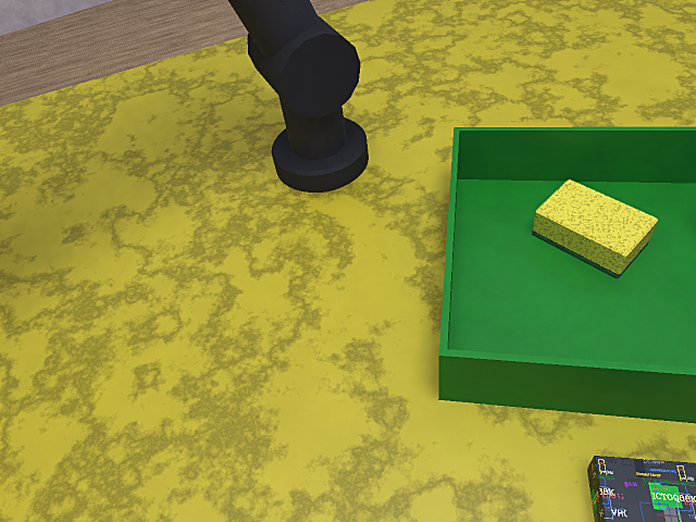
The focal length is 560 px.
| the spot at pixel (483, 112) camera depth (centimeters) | 77.3 |
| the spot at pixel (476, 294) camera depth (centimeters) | 56.9 |
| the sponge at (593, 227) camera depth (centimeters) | 56.0 |
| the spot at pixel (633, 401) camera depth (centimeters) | 45.2 |
